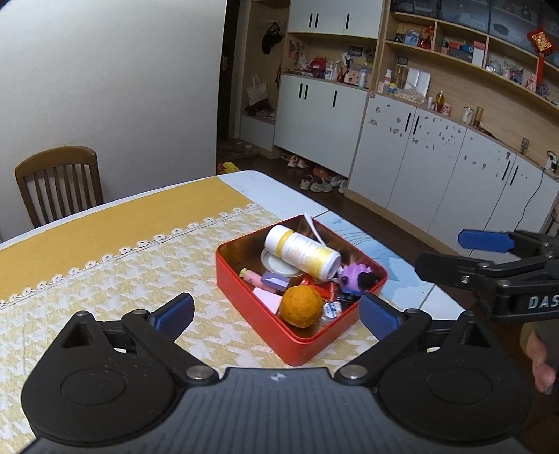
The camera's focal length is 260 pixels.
Input: I need to know which is nearer the camera, pixel [137, 315] or the white-and-yellow bottle near [302, 251]. Answer in a sentence.
Output: Pixel [137, 315] is closest.
Input: what is distance between the tabletop near [115, 269] and the purple toy near [355, 278]
No need to be exact. Answer in a sentence.
Output: It comes to 37 cm.
Input: Camera distance of pixel [257, 9]? No need to be exact. Answer in a sentence.
Output: The camera is 224 cm from pixel [257, 9].
